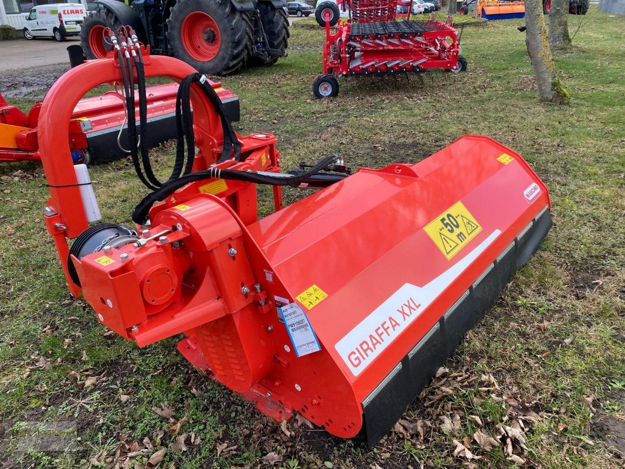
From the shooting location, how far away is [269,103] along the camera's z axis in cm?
869

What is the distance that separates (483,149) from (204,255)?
258 centimetres

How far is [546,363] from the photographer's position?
110 inches

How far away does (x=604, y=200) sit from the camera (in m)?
4.61

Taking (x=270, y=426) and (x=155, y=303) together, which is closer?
(x=155, y=303)

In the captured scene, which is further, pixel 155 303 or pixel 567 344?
pixel 567 344

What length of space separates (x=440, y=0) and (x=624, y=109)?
29.4 metres

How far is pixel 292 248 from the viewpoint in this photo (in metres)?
2.31

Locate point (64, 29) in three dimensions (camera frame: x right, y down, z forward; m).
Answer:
(-11.16, -9.23, 20.62)

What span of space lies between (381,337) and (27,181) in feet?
17.4

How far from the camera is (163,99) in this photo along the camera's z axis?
21.0ft

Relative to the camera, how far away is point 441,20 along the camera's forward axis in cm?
986

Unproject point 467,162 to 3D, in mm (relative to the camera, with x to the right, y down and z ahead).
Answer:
(1171, -542, 3457)

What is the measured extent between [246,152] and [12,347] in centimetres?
208

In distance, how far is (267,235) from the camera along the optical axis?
2.46 m

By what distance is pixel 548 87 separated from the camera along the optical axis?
8.02 meters

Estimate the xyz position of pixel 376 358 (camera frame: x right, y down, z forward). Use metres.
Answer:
(0.30, 0.58, 2.16)

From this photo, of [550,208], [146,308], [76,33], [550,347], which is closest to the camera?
[146,308]

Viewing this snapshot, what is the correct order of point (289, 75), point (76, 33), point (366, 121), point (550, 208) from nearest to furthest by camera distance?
point (550, 208), point (366, 121), point (289, 75), point (76, 33)

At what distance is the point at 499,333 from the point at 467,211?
32.9 inches

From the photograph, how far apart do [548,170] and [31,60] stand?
16.3 m

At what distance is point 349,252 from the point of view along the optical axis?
2.41 m

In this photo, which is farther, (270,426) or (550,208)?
(550,208)
